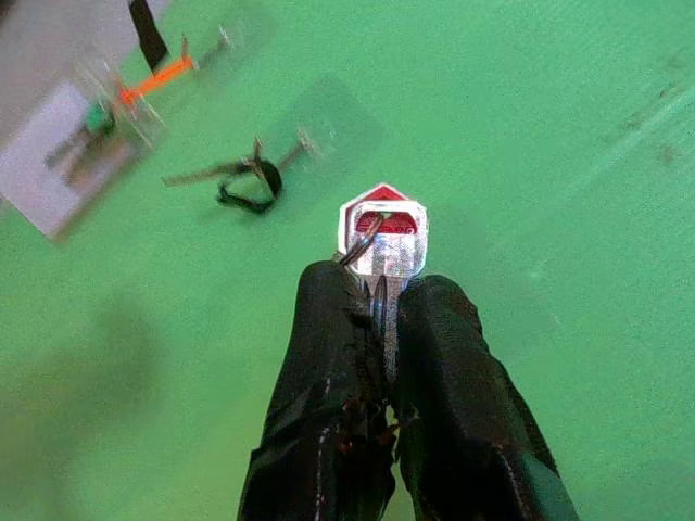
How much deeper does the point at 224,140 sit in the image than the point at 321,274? The point at 224,140 is farther by 12.1 centimetres.
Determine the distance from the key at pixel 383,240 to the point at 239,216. roughly 10.5 centimetres
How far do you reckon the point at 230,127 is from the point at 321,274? ~14.7 centimetres
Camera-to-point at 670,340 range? 11.0 centimetres from the camera.
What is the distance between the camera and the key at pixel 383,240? Approximately 10.7 centimetres.
